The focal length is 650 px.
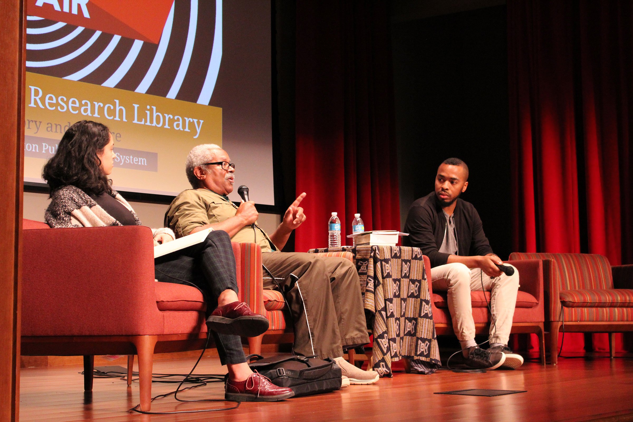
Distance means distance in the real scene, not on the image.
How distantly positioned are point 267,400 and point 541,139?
347cm

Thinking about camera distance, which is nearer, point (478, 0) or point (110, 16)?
point (110, 16)

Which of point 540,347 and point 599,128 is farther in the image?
point 599,128

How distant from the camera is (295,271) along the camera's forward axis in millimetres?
2635

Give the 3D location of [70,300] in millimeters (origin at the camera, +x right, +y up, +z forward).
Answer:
(-751, -273, 1994)

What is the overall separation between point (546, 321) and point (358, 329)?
1567 millimetres

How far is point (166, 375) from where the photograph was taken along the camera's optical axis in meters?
3.07

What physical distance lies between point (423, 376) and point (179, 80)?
2472 millimetres

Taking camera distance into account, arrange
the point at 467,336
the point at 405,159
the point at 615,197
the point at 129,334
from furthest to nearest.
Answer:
the point at 405,159, the point at 615,197, the point at 467,336, the point at 129,334

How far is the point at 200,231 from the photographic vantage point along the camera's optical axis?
7.80 feet

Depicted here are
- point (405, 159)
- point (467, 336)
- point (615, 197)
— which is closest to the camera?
point (467, 336)

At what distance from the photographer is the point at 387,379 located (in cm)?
284

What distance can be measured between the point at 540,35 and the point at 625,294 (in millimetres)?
2057

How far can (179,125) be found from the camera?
4.20 meters

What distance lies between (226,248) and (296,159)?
2.70 m

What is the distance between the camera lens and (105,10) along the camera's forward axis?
154 inches

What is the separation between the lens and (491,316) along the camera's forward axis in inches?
133

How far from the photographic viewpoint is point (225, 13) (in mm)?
4570

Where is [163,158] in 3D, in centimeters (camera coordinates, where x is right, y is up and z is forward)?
(-96, 33, 411)

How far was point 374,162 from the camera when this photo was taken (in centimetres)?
526

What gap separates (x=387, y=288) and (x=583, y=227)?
8.23 feet

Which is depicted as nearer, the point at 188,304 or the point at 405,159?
the point at 188,304

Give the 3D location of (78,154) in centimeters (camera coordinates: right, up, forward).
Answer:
(-83, 20, 228)
